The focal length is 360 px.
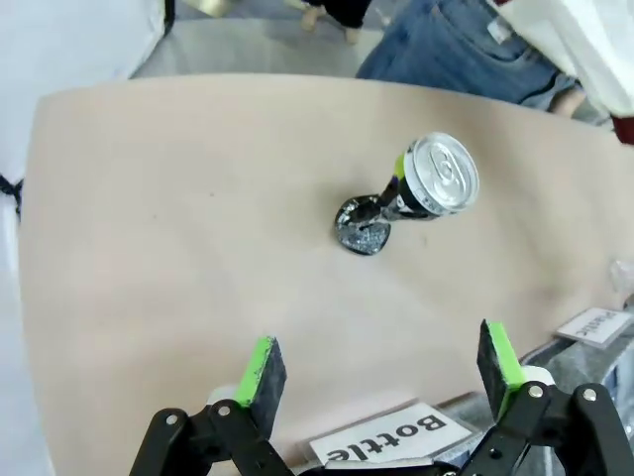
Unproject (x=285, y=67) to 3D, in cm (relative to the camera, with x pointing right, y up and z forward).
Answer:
(-12.8, 72.0, 135.3)

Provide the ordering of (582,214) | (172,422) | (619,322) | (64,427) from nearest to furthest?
(172,422)
(64,427)
(619,322)
(582,214)

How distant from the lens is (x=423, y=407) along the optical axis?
29.6 cm

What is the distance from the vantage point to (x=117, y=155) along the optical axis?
0.932ft

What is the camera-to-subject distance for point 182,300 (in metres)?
0.276

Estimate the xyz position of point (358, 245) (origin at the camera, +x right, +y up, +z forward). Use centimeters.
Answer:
(3.6, -0.2, 31.3)

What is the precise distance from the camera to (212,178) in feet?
1.004

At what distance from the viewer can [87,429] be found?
0.739 feet

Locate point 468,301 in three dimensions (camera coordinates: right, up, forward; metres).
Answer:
(0.159, -0.062, 0.354)

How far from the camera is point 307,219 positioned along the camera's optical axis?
1.059ft

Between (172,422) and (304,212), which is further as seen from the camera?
(304,212)

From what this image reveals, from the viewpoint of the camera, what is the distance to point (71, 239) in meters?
0.257

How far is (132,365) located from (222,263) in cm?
11.5

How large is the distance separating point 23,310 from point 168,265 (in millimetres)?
144

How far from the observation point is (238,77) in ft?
1.109

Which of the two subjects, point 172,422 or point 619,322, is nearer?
point 172,422

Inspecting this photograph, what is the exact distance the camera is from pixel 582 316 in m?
0.400

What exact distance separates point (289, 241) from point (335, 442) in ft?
0.579

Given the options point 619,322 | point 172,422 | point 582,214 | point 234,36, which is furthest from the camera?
point 234,36

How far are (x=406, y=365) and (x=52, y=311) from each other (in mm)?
321

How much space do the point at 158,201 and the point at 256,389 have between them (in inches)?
9.06

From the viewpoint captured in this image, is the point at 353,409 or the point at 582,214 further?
the point at 582,214

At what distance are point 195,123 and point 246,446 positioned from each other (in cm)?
30.1
